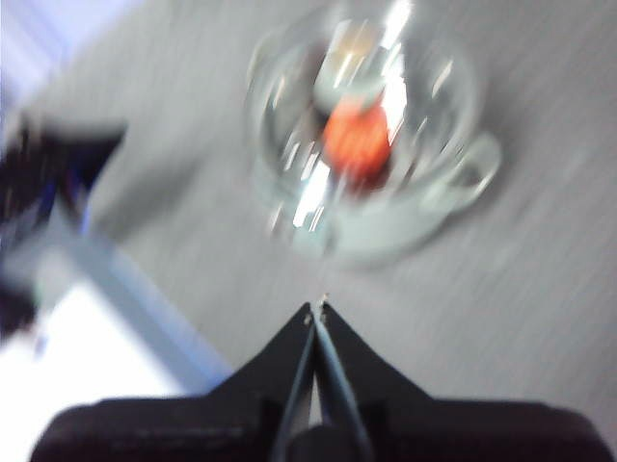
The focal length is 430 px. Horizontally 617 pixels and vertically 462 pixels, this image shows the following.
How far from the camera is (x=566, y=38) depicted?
609 mm

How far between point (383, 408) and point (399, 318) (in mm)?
432

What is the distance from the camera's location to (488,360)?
444mm

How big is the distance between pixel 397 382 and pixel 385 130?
0.419 m

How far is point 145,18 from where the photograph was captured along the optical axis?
78.9cm

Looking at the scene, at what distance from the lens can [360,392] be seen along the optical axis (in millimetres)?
81

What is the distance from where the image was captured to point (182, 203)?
600 millimetres

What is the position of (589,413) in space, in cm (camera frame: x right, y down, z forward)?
(25.7, 17.3, 40.9)

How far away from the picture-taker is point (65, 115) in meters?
0.721

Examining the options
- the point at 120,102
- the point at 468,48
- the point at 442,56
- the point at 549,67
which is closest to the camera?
the point at 442,56

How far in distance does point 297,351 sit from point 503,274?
1.436 feet

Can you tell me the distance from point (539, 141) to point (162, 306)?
511 mm

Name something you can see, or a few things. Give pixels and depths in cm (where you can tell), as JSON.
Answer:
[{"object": "pot", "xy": [372, 192]}, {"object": "orange pumpkin", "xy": [357, 140], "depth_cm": 47.2}]

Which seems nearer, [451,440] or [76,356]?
[451,440]

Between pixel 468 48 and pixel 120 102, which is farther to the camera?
pixel 120 102

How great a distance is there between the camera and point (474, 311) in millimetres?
469

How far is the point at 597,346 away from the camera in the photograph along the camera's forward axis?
432 mm

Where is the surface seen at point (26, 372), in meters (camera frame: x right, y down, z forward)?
(-0.347, 0.172, 0.521)
